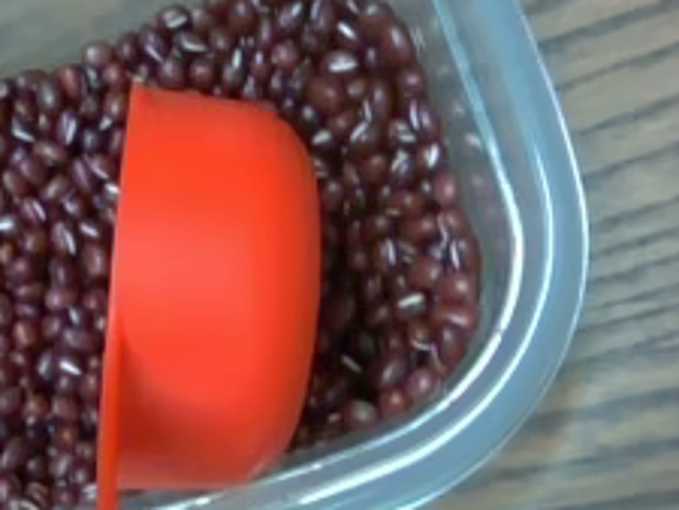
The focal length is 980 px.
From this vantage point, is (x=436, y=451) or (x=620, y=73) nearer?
(x=436, y=451)

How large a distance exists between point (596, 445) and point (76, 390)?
0.106m

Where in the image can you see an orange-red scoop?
(212,333)

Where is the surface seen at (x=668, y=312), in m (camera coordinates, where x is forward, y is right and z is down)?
(0.214, 0.065, 0.012)

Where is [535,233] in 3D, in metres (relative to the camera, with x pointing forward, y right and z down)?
(0.146, 0.026, -0.003)

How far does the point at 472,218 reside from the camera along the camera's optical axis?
187 millimetres

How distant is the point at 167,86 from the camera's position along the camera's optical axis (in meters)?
0.199

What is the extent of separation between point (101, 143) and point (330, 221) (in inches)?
1.99

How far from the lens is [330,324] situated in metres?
0.192

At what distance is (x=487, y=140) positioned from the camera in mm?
157

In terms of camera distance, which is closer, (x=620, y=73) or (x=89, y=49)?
(x=89, y=49)

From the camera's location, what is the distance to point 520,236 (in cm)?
14.9

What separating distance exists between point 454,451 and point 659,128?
107mm

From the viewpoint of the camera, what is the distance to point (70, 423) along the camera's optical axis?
0.619 ft

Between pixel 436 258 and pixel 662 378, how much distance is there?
58mm

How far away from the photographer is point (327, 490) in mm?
143

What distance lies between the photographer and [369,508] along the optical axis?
0.473ft
